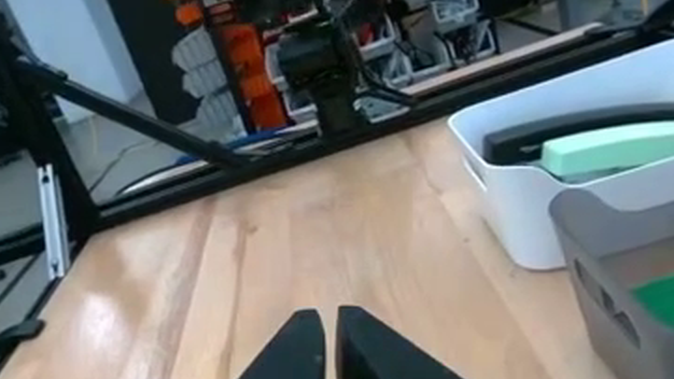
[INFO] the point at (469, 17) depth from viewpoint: 240 centimetres
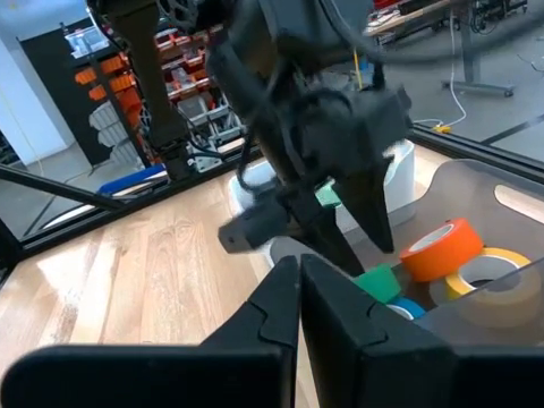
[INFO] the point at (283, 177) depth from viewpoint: 27 centimetres
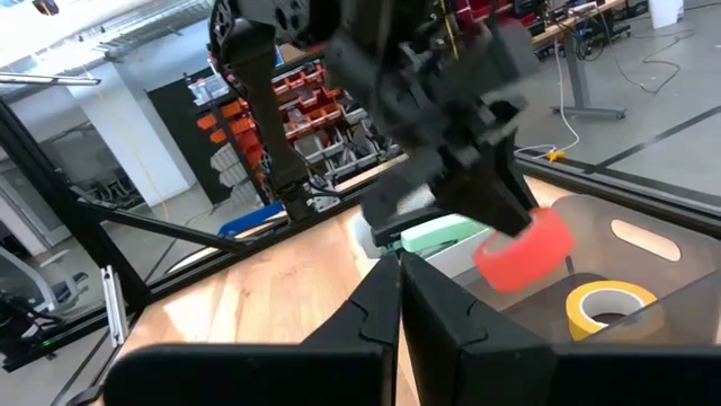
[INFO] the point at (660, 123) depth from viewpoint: 241 centimetres
